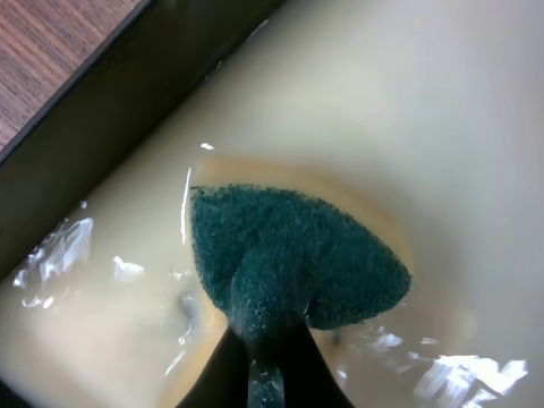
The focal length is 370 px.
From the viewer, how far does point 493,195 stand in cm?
10.4

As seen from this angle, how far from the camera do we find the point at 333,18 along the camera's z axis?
9.5cm

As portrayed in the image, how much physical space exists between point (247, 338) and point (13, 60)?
0.095 meters

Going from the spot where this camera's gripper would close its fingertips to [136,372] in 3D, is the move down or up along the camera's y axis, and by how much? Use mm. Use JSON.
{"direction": "down", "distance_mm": 19}

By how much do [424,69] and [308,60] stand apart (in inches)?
1.21

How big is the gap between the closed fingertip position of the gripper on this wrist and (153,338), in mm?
39

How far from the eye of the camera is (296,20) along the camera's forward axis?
0.094 m

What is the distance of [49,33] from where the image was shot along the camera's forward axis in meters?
0.097

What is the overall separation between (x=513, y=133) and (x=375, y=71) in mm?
42

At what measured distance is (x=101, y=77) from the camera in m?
0.062

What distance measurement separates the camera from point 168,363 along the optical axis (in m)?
0.113

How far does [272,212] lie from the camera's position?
0.307 feet

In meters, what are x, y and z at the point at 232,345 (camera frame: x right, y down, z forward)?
(-0.008, 0.029, 0.076)

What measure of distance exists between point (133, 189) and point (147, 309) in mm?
37

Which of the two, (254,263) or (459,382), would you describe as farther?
(459,382)

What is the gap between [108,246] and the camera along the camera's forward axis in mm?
105

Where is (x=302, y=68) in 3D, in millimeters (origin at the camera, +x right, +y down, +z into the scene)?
(8, -36, 97)

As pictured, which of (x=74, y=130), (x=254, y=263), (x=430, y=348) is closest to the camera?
(x=74, y=130)

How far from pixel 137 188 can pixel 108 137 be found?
23mm

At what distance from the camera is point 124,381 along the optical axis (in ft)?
0.373

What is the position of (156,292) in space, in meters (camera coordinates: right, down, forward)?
(-0.034, 0.026, 0.109)

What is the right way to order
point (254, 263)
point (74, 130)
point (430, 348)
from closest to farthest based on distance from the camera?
point (74, 130) < point (254, 263) < point (430, 348)

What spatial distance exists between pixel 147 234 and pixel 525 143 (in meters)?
0.108

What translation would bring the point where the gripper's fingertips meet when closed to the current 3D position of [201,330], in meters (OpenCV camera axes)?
(-0.020, 0.004, 0.016)

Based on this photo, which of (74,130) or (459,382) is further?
(459,382)

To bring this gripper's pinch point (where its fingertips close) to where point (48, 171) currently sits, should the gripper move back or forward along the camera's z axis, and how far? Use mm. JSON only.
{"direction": "back", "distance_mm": 21}
